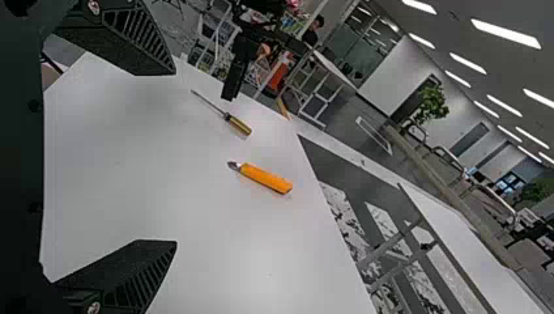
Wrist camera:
**Question:** If I'm looking through this camera, how far away is the surface at (x=137, y=94)?
Options: 0.56m | 0.81m
**Answer:** 0.56m

**Question:** Compute the depth of the surface at (x=403, y=281) in camera coordinates.
Options: 2.24m | 0.57m | 1.13m
**Answer:** 2.24m

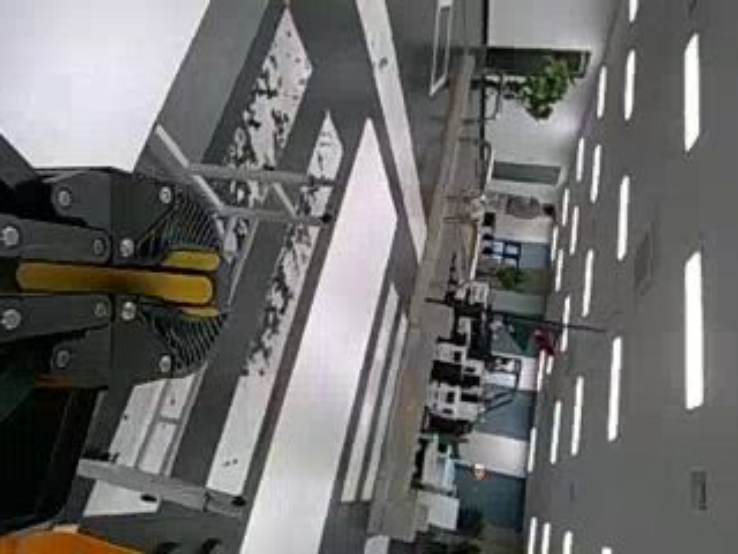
**Question:** If I'm looking through this camera, how far away is the surface at (x=699, y=345)?
Options: 1.77m | 15.82m | 3.68m | 7.63m
**Answer:** 3.68m

**Question:** Compute the depth of the surface at (x=515, y=476) in camera coordinates.
Options: 7.00m | 12.06m
**Answer:** 12.06m

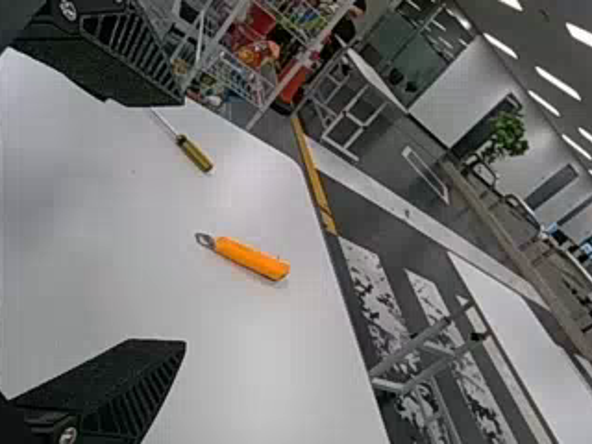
**Question:** If I'm looking through this camera, how far away is the surface at (x=505, y=380)?
Options: 4.48m | 1.16m | 1.82m | 2.86m
**Answer:** 2.86m

**Question:** Compute the depth of the surface at (x=485, y=30) in camera coordinates.
Options: 56.93m | 14.02m | 28.26m | 6.96m
**Answer:** 6.96m

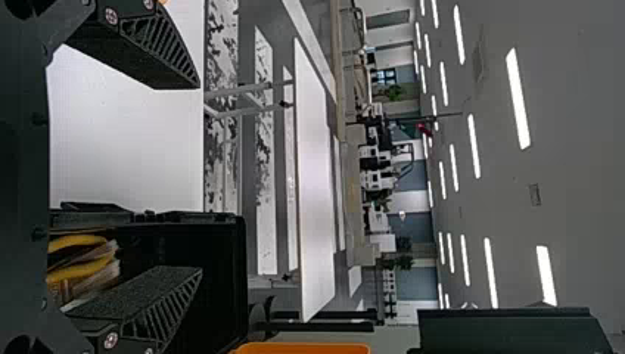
**Question:** If I'm looking through this camera, how far away is the surface at (x=351, y=101)?
Options: 1.83m | 3.74m | 7.66m
**Answer:** 7.66m

**Question:** Compute the depth of the surface at (x=599, y=250) in camera coordinates.
Options: 2.61m | 1.52m
**Answer:** 2.61m

